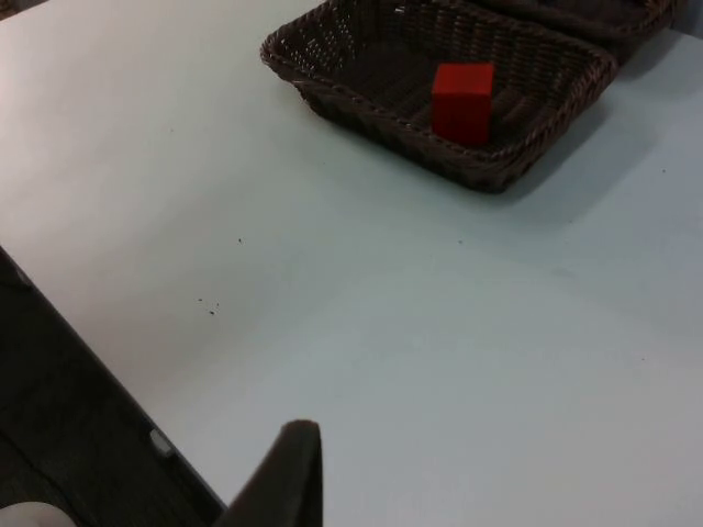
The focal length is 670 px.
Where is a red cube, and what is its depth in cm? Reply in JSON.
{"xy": [462, 88], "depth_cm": 56.5}
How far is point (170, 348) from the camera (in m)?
0.486
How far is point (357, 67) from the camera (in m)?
0.690
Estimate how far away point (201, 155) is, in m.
0.635
